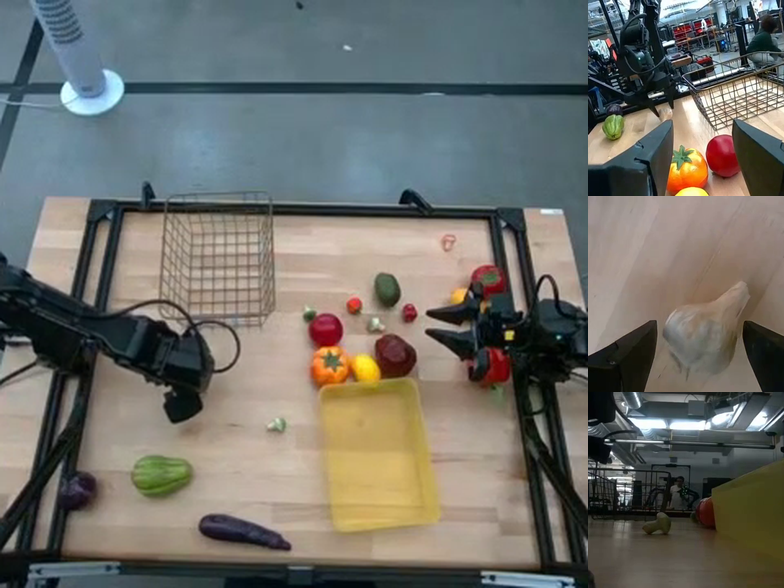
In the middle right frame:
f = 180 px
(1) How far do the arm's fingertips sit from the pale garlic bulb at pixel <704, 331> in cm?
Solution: 1.0 centimetres
